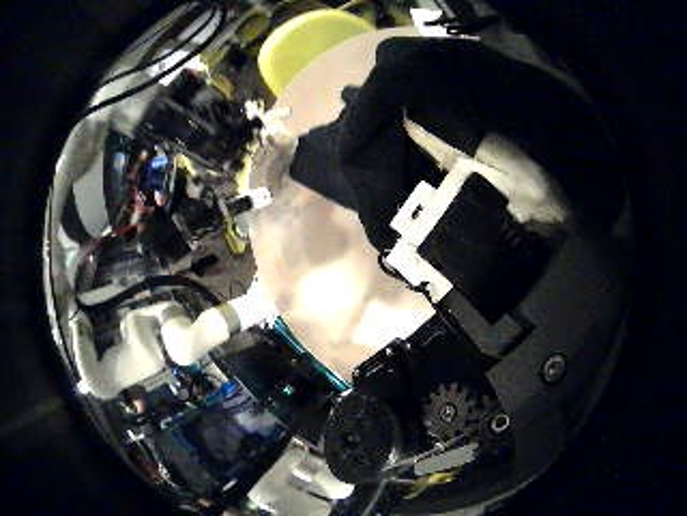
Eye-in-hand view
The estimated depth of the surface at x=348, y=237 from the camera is 277 mm.
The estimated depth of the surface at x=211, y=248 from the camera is 1131 mm.
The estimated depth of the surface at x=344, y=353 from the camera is 318 mm.
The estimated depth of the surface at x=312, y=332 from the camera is 347 mm.
